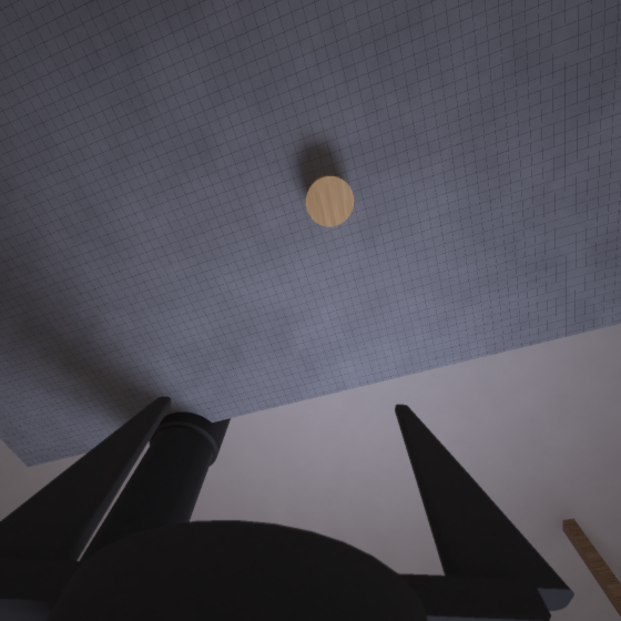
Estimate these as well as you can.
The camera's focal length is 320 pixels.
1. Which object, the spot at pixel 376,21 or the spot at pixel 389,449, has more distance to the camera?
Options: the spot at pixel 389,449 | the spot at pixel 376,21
the spot at pixel 389,449
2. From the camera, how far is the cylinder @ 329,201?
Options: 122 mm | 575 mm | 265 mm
265 mm
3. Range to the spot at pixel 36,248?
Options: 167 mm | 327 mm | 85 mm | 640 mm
327 mm
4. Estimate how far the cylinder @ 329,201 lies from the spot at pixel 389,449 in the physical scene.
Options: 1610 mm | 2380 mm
1610 mm
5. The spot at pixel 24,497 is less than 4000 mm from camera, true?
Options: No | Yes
Yes
